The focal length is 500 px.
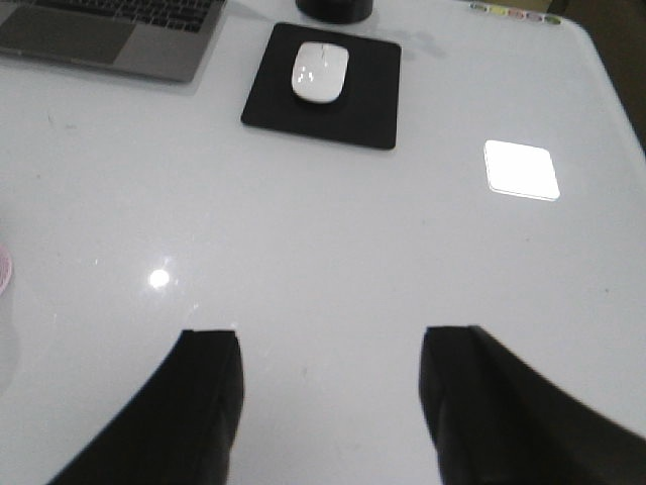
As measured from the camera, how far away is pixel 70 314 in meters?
0.363

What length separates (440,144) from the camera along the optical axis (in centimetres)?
52.8

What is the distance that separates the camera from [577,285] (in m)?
0.436

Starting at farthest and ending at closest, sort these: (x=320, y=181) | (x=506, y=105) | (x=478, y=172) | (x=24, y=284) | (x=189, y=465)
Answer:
(x=506, y=105) > (x=478, y=172) > (x=320, y=181) > (x=24, y=284) > (x=189, y=465)

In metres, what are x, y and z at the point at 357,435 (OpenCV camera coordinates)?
(0.025, 0.138, 0.336)

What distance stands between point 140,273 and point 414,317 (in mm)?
218

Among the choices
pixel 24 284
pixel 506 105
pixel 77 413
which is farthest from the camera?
pixel 506 105

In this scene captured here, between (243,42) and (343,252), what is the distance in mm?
318

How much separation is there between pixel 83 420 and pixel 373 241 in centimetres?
25.6

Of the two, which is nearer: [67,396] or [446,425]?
[446,425]

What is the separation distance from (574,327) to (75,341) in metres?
0.384

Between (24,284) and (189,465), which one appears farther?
(24,284)

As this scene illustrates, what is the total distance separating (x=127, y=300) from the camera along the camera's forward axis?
1.231 ft

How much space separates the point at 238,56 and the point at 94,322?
35.3cm

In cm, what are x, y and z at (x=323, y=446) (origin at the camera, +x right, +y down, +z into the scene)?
(0.2, 14.1, 32.9)

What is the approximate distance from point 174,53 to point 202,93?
0.218 ft

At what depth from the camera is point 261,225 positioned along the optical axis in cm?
43.3

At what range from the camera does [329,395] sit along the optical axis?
350 mm

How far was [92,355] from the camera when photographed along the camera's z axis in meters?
0.347

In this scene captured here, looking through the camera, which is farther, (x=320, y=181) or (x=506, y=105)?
(x=506, y=105)

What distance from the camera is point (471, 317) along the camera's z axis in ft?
1.321

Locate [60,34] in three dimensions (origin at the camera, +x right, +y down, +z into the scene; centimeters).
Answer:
(-28.3, -21.4, 54.7)

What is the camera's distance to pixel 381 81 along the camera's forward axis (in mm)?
581
